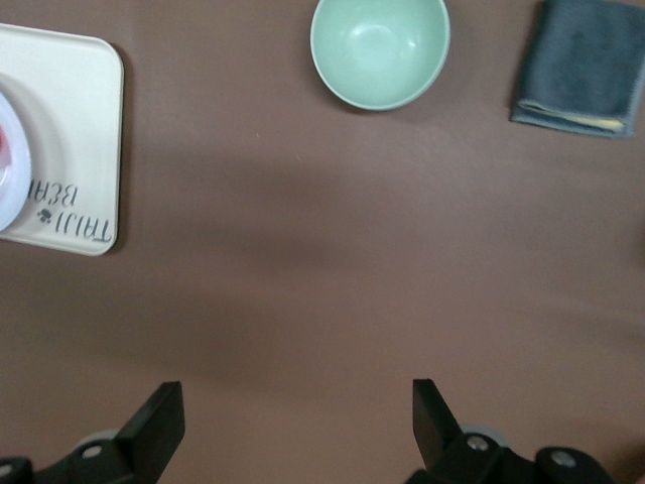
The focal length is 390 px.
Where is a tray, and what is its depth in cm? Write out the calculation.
Pixel: (61, 80)
Opposite edges: (61, 33), (61, 249)
Size in pixels = 249 − 33 = 216 px
Physical size ≈ 26.9 cm
Depth = focal length × physical size / size in pixels = 390 × 26.9 / 216 = 48.6 cm
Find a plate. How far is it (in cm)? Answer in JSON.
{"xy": [14, 146], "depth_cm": 49.8}
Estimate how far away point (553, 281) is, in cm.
45.4
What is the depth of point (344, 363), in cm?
50.7
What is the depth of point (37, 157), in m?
0.501
